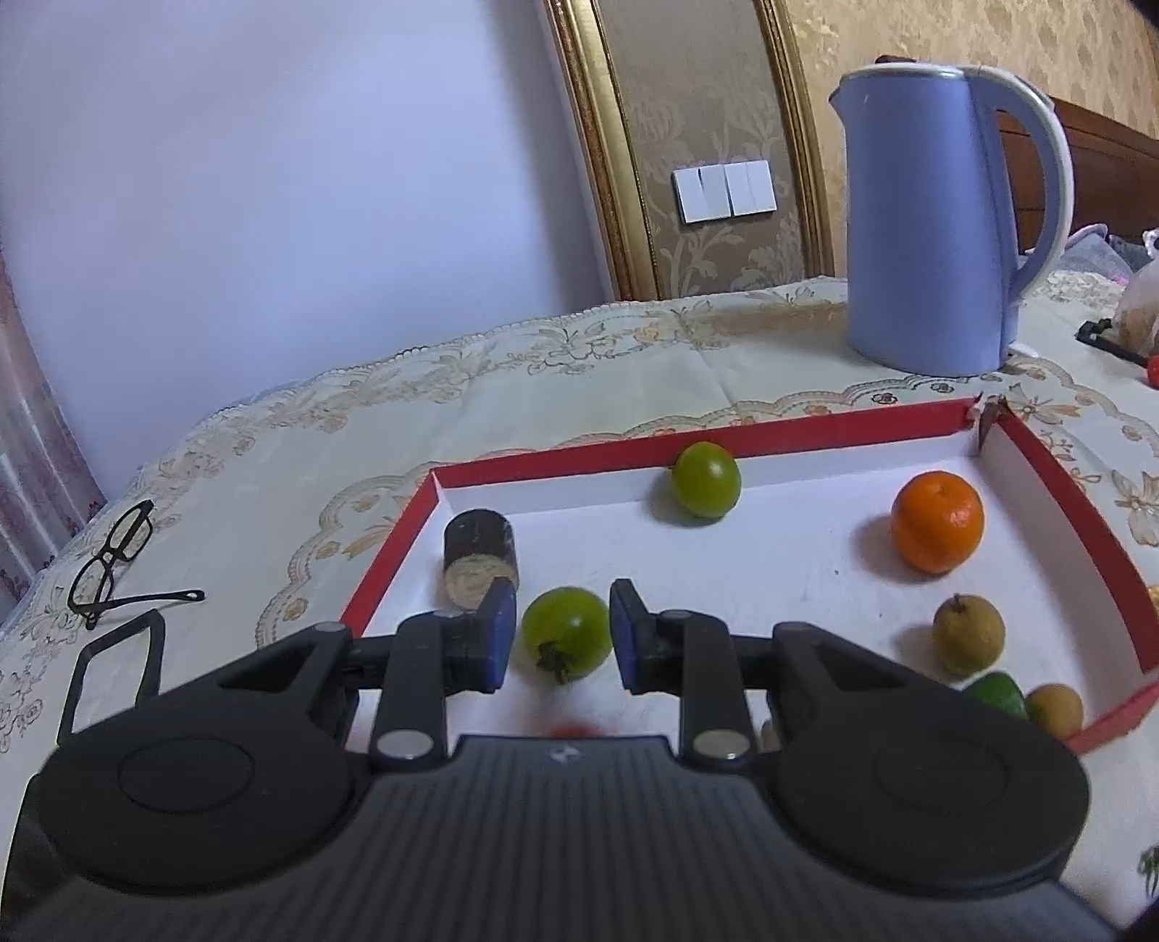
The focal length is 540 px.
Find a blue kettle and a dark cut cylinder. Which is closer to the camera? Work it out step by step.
Blue kettle: pixel (939, 282), depth ≈ 29.6 cm
Dark cut cylinder: pixel (477, 541), depth ≈ 22.9 cm
Depths: 22.9 < 29.6
Closer: dark cut cylinder
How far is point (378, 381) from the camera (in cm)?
57.3
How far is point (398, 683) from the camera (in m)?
0.074
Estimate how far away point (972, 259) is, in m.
0.277
